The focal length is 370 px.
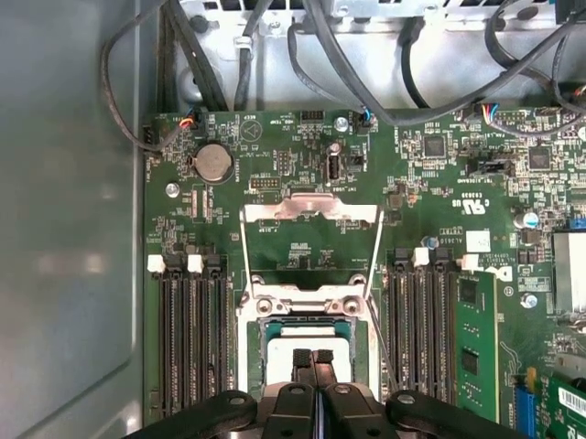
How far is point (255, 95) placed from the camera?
8.66 inches

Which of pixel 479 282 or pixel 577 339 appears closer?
pixel 479 282

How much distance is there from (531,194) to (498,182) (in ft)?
0.063

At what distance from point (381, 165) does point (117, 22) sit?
15.4cm

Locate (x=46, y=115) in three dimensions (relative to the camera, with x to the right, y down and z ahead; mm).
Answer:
(-87, -38, 127)

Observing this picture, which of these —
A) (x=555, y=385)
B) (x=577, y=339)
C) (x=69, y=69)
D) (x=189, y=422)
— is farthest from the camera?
(x=577, y=339)

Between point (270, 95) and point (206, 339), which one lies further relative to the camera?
point (270, 95)

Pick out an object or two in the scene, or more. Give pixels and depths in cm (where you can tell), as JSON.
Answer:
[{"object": "cover", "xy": [309, 209]}, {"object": "green memory stick", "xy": [475, 338], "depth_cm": 17.4}]

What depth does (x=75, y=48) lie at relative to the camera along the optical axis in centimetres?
14.5

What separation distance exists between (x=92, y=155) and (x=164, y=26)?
0.361ft

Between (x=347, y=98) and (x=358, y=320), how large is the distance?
0.422 ft

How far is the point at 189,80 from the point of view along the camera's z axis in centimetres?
22.0

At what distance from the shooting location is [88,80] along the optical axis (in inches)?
6.05

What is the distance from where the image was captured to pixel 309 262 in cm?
19.9

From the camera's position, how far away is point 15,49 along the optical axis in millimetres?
113

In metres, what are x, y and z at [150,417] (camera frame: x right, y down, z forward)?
(-0.076, 0.106, 0.196)

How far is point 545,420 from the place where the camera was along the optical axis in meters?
0.176

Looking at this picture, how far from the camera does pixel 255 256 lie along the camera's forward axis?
0.656 feet
